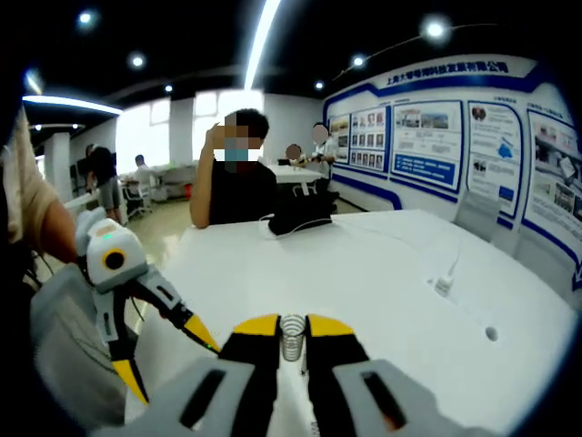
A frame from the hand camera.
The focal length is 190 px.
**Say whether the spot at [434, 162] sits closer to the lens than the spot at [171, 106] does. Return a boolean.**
True

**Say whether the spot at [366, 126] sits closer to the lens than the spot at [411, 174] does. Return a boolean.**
False

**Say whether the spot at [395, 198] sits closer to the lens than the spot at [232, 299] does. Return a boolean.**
False

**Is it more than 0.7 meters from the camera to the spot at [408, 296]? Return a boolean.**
False

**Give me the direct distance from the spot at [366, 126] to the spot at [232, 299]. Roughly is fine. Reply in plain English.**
The spot at [366, 126] and the spot at [232, 299] are 3.4 meters apart.

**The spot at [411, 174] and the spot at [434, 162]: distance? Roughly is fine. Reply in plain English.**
The Euclidean distance from the spot at [411, 174] to the spot at [434, 162] measures 0.4 meters.

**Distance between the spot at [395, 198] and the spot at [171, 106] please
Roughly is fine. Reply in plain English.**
distance from the spot at [395, 198] to the spot at [171, 106] is roughly 5.1 meters

